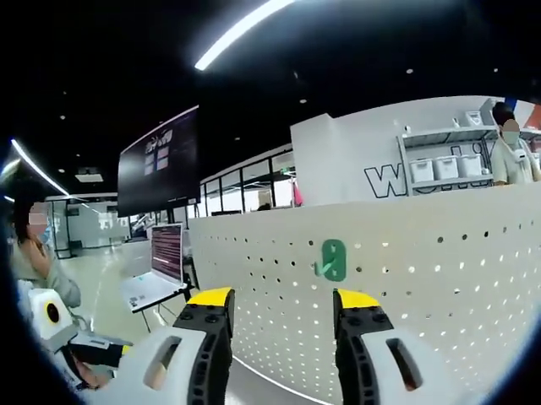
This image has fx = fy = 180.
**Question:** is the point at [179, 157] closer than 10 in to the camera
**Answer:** Nope.

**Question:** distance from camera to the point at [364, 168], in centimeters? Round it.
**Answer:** About 237 cm.

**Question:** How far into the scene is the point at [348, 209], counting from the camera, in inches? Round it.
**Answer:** About 6 in.

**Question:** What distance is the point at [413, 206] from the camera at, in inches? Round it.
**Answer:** About 5 in.

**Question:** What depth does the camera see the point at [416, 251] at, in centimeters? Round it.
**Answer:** About 12 cm.

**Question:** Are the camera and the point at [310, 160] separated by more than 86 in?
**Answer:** Yep.

